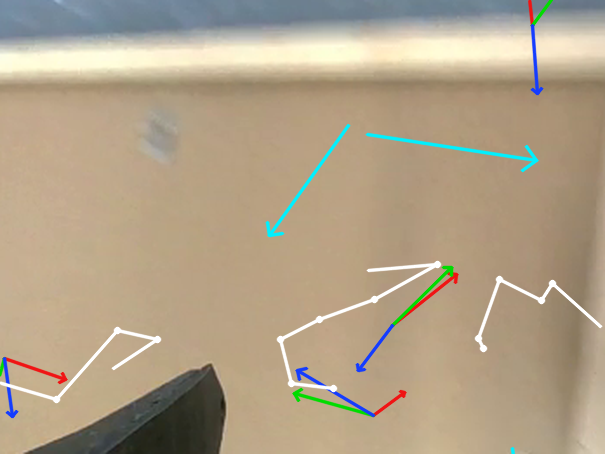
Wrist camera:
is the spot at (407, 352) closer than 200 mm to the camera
no
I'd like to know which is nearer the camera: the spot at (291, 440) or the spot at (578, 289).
The spot at (578, 289) is nearer the lens.
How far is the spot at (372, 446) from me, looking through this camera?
258 mm.
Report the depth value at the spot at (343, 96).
I'd estimate 291 mm.
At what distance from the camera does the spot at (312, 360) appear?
Somewhere near 278 mm.
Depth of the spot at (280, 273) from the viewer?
Looks like 292 mm.
